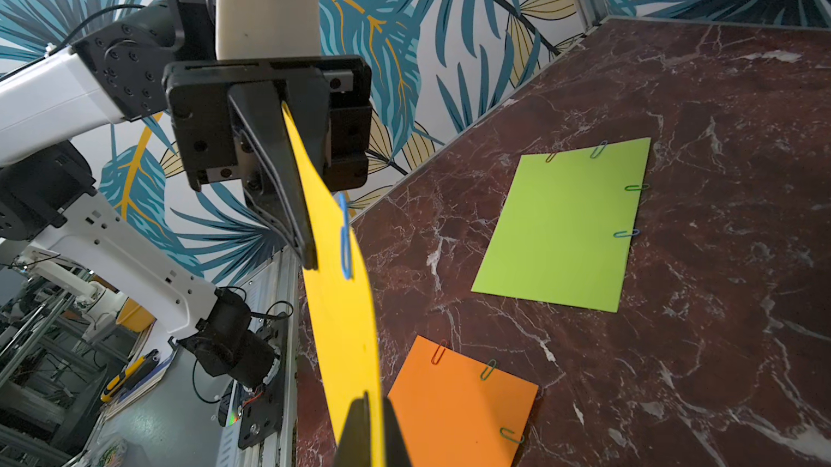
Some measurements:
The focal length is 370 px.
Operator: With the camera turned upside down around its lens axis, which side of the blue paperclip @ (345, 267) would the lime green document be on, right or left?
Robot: left
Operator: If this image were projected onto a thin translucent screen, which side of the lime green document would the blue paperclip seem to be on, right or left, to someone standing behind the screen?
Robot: right
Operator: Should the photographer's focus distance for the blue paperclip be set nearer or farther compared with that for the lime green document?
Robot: nearer
